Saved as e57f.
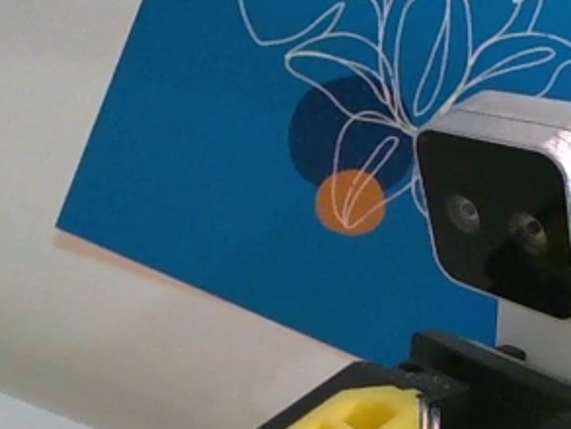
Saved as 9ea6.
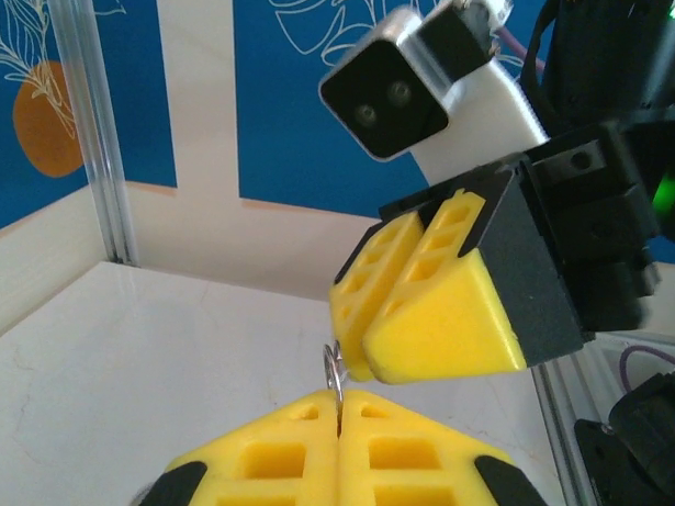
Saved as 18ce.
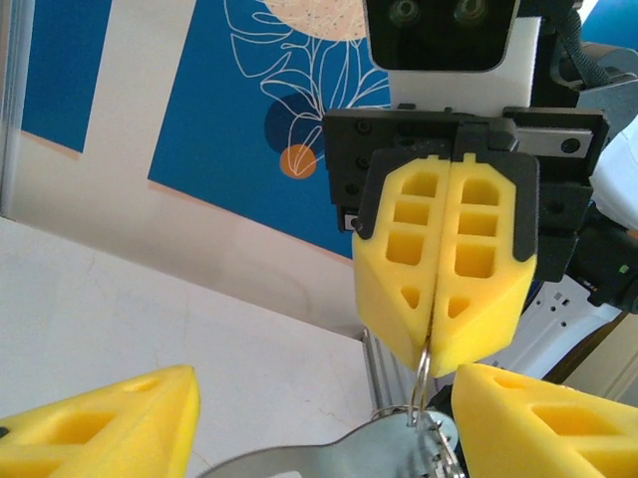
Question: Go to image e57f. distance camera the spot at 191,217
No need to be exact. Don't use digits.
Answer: Seven hundred four millimetres.

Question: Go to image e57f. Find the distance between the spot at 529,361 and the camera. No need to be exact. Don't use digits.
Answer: One hundred eighty-seven millimetres.

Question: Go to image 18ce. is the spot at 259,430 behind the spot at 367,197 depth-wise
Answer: Yes.

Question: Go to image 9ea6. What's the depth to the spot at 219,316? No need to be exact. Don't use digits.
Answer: Six hundred thirty-seven millimetres.

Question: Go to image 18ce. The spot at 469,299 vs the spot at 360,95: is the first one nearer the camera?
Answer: Yes.

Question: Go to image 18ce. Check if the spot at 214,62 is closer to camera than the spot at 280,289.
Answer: Yes.

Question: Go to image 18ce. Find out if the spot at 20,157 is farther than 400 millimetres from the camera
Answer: Yes.

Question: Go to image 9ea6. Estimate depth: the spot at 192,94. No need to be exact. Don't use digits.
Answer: Six hundred forty millimetres.

